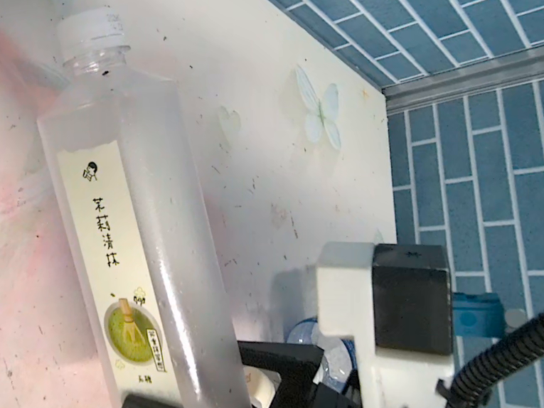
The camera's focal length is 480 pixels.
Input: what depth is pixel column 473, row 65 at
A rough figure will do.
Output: 0.78 m.
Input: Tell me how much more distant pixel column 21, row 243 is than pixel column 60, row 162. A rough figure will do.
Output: 0.05 m.
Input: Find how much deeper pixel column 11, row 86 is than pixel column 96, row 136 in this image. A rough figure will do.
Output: 0.06 m.
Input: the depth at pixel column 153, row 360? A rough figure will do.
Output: 0.21 m.
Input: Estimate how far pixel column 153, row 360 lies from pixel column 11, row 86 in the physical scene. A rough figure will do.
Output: 0.17 m.
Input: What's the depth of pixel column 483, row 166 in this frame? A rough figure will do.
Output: 0.78 m.
